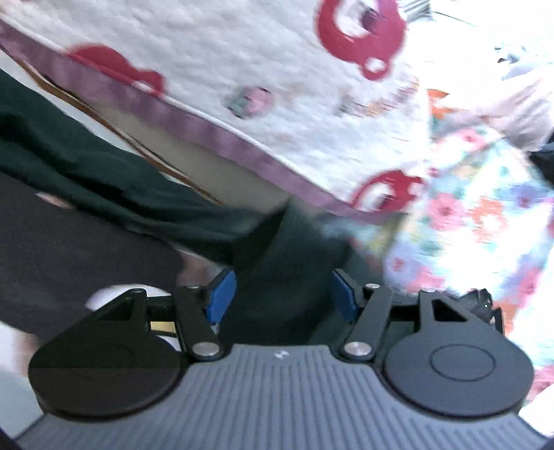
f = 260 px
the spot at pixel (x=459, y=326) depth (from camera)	2.4 inches
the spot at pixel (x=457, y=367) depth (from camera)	1.8 inches
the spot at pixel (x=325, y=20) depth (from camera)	14.6 inches
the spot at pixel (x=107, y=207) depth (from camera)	10.9 inches
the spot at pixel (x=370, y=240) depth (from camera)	28.6 inches
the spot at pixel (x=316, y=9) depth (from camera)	13.8 inches
